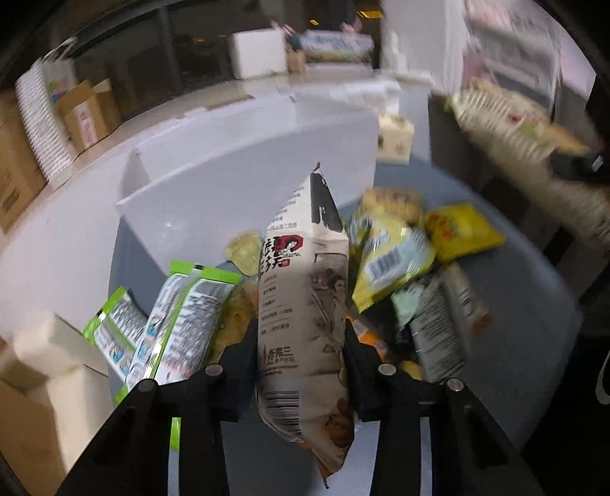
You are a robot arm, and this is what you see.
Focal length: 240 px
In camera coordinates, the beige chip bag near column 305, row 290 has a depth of ten centimetres.
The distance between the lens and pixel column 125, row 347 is seventeen centimetres.
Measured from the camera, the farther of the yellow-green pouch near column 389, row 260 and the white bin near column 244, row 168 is the white bin.
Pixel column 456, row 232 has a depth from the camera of twenty-three centimetres.
